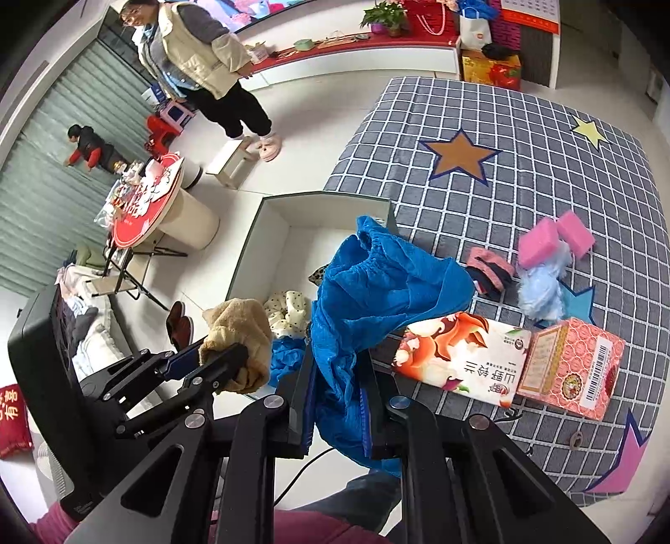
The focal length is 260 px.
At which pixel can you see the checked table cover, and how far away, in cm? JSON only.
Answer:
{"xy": [524, 176], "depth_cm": 33.8}

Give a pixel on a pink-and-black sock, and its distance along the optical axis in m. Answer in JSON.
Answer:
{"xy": [488, 266], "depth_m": 0.294}

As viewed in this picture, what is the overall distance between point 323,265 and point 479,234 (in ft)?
0.838

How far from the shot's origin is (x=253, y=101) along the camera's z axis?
118.0 cm

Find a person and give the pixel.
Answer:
[201, 67]

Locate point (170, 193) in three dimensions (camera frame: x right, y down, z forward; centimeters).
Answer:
(-83.0, -45.7, 102.8)

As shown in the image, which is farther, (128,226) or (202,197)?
(202,197)

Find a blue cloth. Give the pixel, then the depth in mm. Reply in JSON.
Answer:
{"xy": [377, 289], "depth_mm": 104}

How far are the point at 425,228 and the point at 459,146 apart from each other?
200 millimetres

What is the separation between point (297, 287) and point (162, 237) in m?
1.469

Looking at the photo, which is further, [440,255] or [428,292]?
[440,255]

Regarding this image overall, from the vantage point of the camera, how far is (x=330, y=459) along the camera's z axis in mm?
833

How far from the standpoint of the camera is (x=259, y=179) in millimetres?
1431

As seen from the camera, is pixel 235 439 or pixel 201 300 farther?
pixel 201 300

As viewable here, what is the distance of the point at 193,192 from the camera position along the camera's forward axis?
5.681 ft

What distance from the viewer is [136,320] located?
1.555 meters

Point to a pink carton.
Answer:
[574, 368]

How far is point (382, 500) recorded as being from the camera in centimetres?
37.8

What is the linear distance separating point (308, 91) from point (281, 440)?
220.8cm

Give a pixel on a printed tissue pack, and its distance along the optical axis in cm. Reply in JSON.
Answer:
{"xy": [461, 356], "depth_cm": 25.3}

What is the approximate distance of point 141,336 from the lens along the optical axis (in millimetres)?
1471

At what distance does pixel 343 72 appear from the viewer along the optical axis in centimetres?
150.7

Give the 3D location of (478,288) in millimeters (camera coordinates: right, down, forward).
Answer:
(181, 4, 297)
